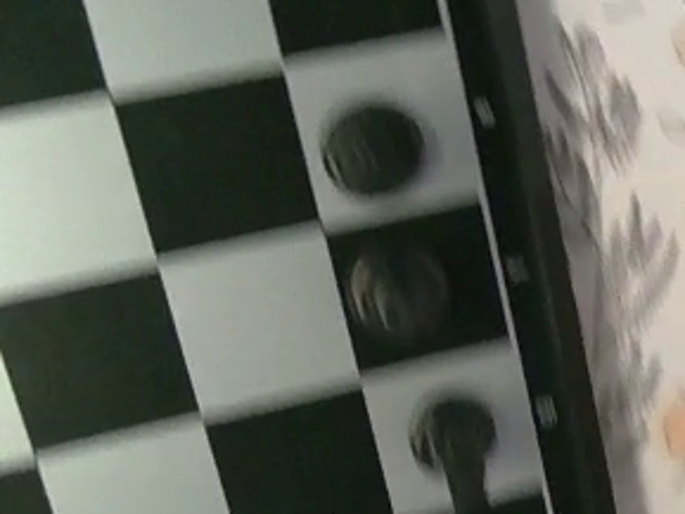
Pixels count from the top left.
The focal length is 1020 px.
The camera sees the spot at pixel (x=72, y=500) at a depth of 8.4 in.
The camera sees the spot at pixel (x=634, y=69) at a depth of 8.7 in.
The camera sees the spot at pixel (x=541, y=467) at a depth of 8.4 in.
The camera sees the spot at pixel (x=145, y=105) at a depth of 8.1 in.
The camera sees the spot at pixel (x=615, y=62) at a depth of 8.7 in.
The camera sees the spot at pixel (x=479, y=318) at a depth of 8.2 in.
